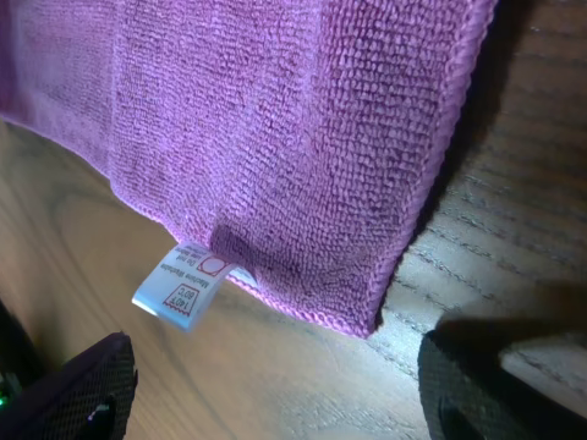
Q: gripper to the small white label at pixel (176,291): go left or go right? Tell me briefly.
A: Hmm, left.
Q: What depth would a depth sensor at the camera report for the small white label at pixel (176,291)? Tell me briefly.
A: Looks like 10.0 cm.
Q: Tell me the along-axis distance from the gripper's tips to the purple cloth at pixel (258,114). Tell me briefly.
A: 4.2 cm more.
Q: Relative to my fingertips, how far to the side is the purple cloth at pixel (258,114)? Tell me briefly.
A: Close to 0.4 cm to the left.
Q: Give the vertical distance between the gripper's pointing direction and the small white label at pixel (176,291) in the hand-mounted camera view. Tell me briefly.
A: Estimate: 1.3 cm up.
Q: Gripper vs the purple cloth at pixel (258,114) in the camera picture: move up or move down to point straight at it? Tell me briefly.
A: Go up to aim at the purple cloth at pixel (258,114).
